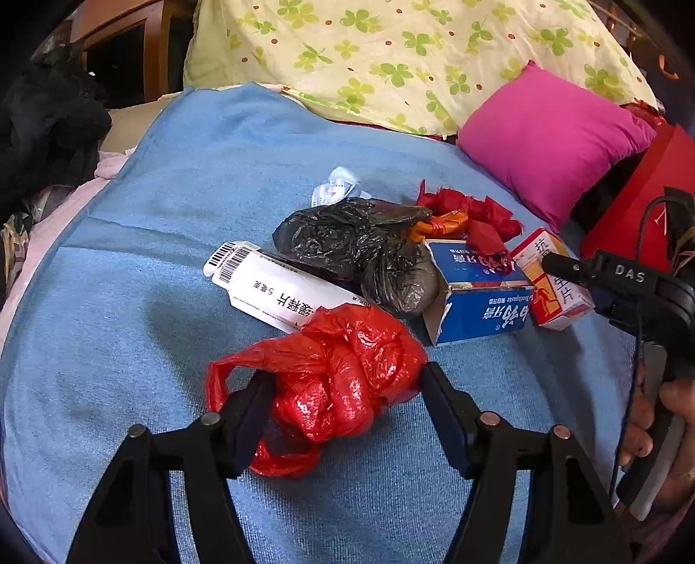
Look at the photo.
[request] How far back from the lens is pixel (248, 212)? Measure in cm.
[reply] 24.1 cm.
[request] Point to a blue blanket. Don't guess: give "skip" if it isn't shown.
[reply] (130, 313)
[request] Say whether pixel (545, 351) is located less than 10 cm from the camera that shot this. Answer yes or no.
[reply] No.
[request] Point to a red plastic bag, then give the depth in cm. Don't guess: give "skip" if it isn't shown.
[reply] (339, 378), 10.2 cm
